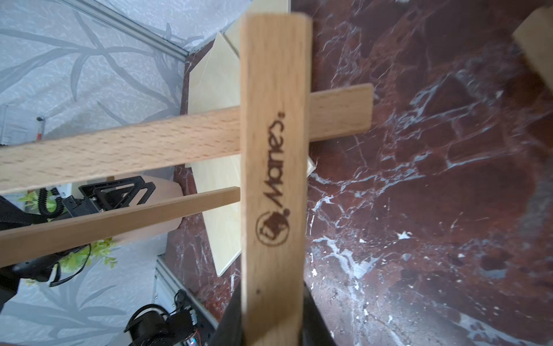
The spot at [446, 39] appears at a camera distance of 23 cm.
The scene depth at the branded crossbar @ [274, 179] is 6 cm.
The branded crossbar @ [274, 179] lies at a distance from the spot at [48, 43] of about 80 cm.
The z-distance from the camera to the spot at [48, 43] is 51 cm.
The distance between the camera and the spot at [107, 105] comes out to 61 cm.
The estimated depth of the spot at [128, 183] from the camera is 32 cm.
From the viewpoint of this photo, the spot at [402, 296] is 24 cm away.
